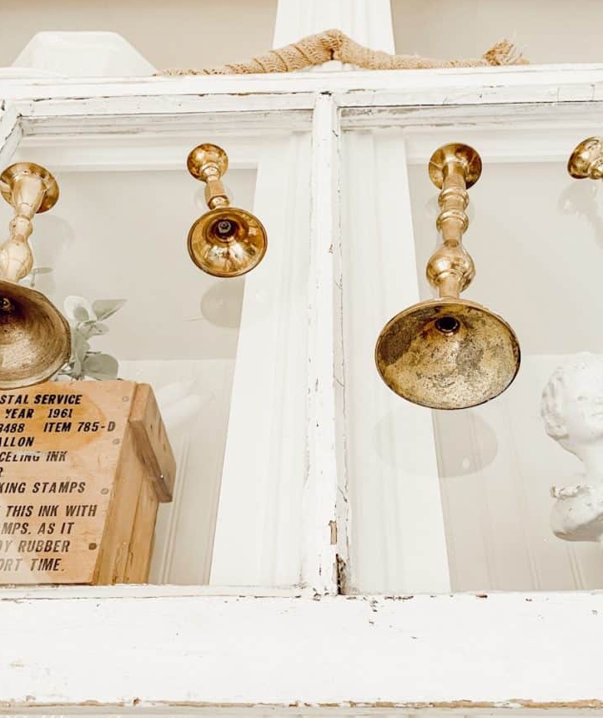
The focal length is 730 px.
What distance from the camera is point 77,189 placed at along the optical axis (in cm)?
86

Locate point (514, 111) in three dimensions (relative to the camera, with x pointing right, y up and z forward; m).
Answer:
(0.26, 0.30, 0.87)

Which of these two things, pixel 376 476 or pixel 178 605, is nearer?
pixel 178 605

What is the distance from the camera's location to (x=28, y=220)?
79 centimetres

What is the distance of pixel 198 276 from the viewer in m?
0.80

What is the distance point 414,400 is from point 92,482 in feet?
0.96

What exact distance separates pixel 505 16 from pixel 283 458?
111 cm

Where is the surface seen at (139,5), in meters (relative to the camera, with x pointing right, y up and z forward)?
(-0.32, 0.70, 1.43)

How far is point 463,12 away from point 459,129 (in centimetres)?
60

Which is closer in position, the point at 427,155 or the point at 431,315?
the point at 431,315

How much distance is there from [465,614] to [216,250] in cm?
48

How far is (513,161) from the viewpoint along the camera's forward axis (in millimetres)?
867

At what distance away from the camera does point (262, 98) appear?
889 millimetres

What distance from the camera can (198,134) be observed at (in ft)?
2.95

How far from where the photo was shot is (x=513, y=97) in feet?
2.86

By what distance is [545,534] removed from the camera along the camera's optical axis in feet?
2.07

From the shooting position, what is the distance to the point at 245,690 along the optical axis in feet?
1.52

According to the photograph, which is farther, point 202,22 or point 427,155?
point 202,22

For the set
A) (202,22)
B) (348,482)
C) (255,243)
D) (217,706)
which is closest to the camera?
(217,706)

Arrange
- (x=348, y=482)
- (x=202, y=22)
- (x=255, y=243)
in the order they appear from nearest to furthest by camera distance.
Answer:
(x=348, y=482) < (x=255, y=243) < (x=202, y=22)

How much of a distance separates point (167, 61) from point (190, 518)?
996mm

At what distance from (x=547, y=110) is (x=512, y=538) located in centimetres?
53

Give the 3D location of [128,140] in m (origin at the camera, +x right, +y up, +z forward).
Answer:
(-0.21, 0.27, 0.90)
